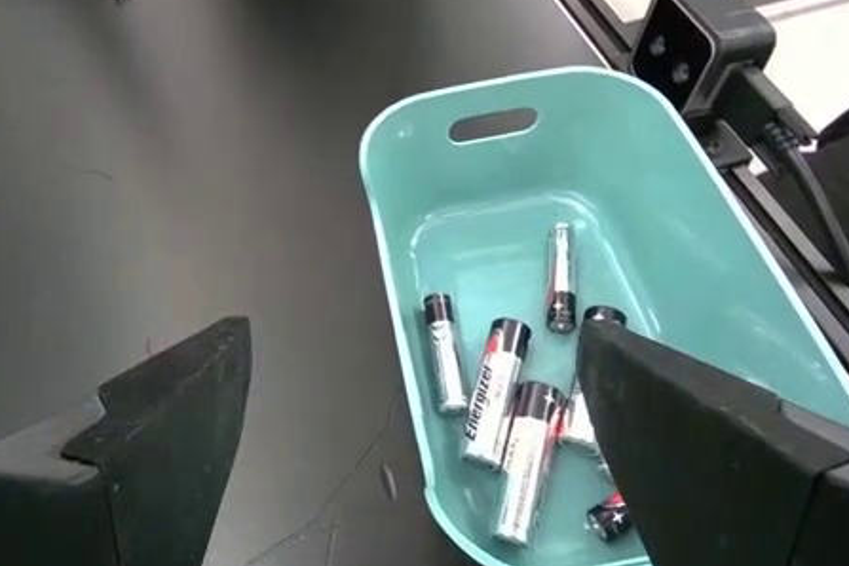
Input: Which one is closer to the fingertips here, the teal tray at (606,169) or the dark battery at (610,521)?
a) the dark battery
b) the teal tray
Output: a) the dark battery
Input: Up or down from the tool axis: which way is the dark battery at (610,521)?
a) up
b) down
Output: b) down
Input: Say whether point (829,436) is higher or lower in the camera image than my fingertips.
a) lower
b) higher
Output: a) lower
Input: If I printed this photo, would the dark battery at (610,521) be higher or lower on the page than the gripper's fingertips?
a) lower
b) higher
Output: a) lower
